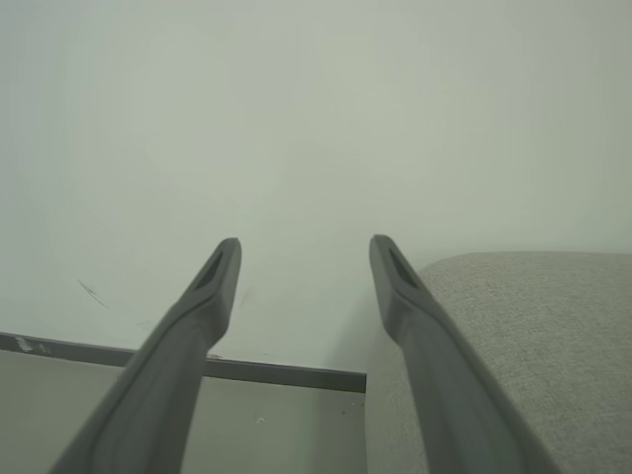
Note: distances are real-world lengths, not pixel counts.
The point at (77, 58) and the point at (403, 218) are 38 centimeters apart.
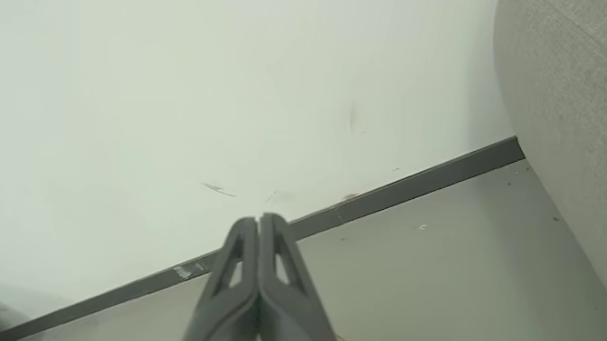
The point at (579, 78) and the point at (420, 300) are 38 centimeters apart.
